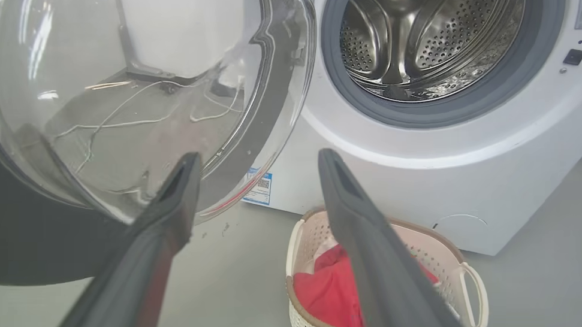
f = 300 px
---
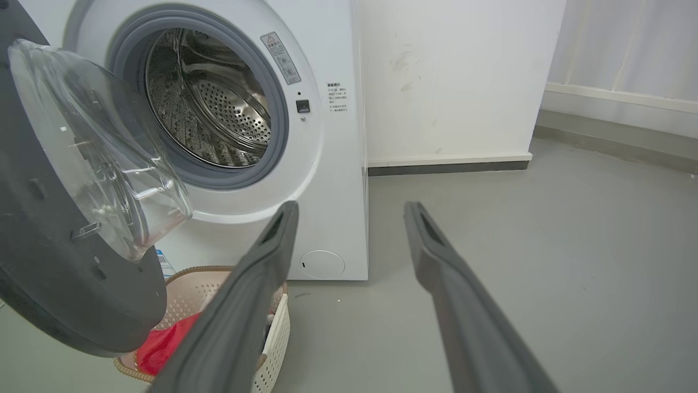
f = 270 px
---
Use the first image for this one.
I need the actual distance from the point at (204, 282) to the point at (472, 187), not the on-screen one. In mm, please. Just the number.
563
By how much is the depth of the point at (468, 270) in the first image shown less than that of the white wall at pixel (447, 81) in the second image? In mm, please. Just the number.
450
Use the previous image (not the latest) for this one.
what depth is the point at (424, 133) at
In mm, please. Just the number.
549
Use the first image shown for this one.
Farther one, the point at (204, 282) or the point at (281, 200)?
point at (281, 200)
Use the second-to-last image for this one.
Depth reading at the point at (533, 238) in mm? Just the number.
787
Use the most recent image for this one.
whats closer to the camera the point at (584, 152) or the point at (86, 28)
point at (86, 28)
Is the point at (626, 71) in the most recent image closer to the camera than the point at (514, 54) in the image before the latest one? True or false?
false
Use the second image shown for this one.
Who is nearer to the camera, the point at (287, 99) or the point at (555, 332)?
point at (287, 99)
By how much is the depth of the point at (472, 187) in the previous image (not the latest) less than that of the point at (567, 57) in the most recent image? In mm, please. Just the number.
703
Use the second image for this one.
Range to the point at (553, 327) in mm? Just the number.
580
